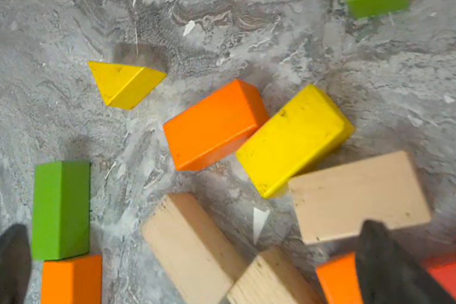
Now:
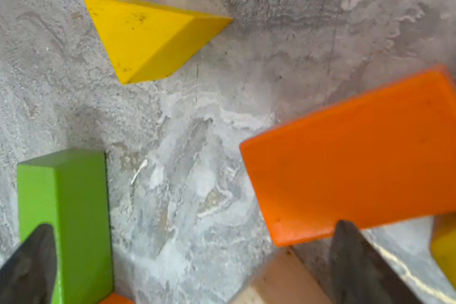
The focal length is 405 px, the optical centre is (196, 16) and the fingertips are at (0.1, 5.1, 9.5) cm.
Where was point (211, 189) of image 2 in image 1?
[152, 171]
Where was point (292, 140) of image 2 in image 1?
[185, 117]
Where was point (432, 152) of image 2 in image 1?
[234, 111]
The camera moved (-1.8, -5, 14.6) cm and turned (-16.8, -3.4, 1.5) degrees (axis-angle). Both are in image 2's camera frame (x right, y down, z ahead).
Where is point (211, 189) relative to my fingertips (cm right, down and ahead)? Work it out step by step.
In image 1: (152, 171)
Lens distortion: small
Without the rotation = (152, 171) rotated by (16.8, 3.4, -1.5) degrees = (181, 46)
Shift in y = 46 - 189 = -143 px
Pixels from centre = 46 - 16 = 30 px
Depth = (focal length · move down - pixels from centre · move ahead) / shift = (405 · (-5) - 30 · 14.6) / (-143) = (-2025 - 438) / (-143) = -2463 / (-143) = 17.2 cm
Right of the camera ≈ 0.7 cm
Down from the camera ≈ 6.9 cm
From the fingertips = (right, down, depth) - fingertips = (0.7, 6.9, 17.2) - (0.1, 5.1, 9.5) = (0.6, 1.8, 7.7) cm
If I closed now, would that point be between the fingertips? no
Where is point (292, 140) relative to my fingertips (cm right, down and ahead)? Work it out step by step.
In image 1: (185, 117)
Lens distortion: small
Without the rotation = (185, 117) rotated by (16.8, 3.4, -1.5) degrees = (210, -4)
Shift in y = -4 - 140 = -144 px
Pixels from centre = -4 - 16 = -20 px
Depth = (focal length · move down - pixels from centre · move ahead) / shift = (405 · (-5) - (-20) · 14.6) / (-144) = (-2025 - (-292)) / (-144) = -1733 / (-144) = 12.0 cm
Right of the camera ≈ 2.9 cm
Down from the camera ≈ 3.4 cm
From the fingertips = (right, down, depth) - fingertips = (2.9, 3.4, 12.0) - (0.1, 5.1, 9.5) = (2.8, -1.7, 2.5) cm
If I closed now, would that point be between the fingertips? no
